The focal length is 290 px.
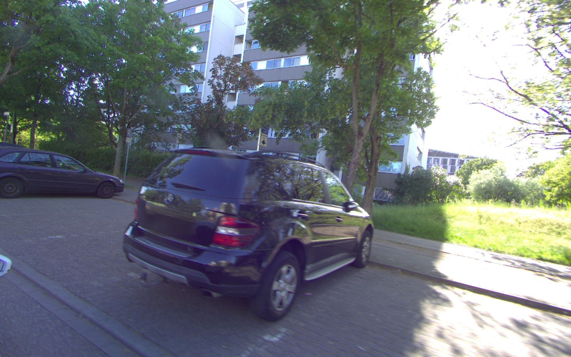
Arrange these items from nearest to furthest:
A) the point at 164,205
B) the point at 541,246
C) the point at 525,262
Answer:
1. the point at 164,205
2. the point at 525,262
3. the point at 541,246

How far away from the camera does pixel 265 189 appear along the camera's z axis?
9.56 ft

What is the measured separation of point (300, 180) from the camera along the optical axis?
352 centimetres

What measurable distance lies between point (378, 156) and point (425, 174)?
20.1m

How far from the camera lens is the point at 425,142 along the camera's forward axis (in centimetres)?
4310

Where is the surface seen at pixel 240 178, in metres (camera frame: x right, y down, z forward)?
(-0.42, -0.07, 2.67)

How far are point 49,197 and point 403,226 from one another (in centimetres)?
1251

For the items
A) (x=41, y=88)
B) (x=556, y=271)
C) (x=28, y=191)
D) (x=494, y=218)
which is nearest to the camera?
(x=556, y=271)

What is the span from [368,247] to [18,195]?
966cm

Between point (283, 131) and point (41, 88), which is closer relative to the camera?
point (283, 131)

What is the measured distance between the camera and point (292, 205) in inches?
130

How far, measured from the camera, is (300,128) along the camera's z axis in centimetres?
1264

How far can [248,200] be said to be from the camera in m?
2.71

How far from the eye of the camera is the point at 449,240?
34.3ft

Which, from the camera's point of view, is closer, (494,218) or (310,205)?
(310,205)

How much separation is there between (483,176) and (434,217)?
44187 mm

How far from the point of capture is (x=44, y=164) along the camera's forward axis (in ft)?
29.8

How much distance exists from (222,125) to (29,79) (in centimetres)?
1384

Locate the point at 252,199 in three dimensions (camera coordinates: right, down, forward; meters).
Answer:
(-0.32, 0.12, 2.73)

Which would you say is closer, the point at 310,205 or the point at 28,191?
the point at 310,205

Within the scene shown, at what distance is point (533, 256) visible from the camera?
30.0 ft

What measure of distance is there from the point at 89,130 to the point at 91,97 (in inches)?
132

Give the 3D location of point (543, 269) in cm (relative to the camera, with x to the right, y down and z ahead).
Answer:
(639, 200, 732)
